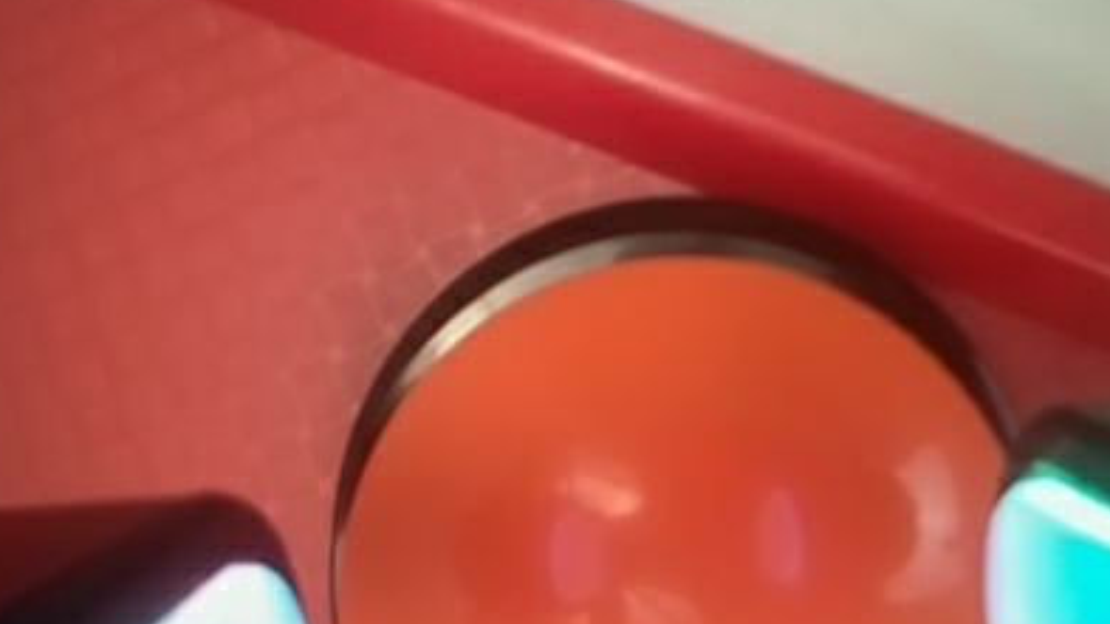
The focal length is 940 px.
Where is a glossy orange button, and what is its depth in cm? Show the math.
Position in the image: (662, 619)
Endpoints: (337, 567), (981, 567)
Apparent size = 981 - 337 = 644 px
True size ≈ 6.4 cm
Distance = focal length · true size / apparent size = 940 · 6.4 / 644 = 9.3 cm
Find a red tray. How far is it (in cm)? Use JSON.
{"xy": [52, 235], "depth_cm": 13.5}
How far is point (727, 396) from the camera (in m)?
0.09
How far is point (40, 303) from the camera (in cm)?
13.4
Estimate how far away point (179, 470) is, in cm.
13.1
